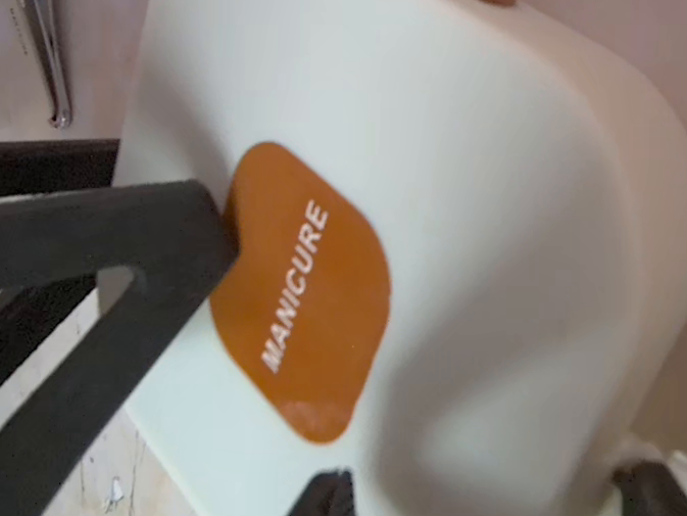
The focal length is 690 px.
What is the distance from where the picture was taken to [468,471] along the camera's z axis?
3.96 inches

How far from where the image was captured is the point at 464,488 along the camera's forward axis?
0.333 ft

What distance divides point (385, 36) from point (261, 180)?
0.036 metres

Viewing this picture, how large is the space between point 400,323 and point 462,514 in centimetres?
2.6

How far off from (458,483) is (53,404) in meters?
0.065

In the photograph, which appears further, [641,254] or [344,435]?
[344,435]

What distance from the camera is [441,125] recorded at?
0.093 m

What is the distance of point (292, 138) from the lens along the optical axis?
11.5 cm

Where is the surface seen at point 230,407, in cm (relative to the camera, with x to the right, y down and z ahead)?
(-1.9, 2.4, 13.8)

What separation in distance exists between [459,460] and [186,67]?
0.081 metres

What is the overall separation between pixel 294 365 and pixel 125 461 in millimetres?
125

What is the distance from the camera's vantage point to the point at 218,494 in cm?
14.3

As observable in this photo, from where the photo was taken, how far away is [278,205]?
4.73 inches

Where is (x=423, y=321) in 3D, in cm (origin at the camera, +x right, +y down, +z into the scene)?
(1.2, 0.8, 10.2)

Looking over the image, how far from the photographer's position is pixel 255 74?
0.391 ft

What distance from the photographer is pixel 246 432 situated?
13.5 centimetres

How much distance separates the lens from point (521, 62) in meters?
0.083

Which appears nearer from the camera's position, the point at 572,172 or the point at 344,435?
the point at 572,172

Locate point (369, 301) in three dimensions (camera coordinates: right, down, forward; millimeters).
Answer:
(5, 6, 109)
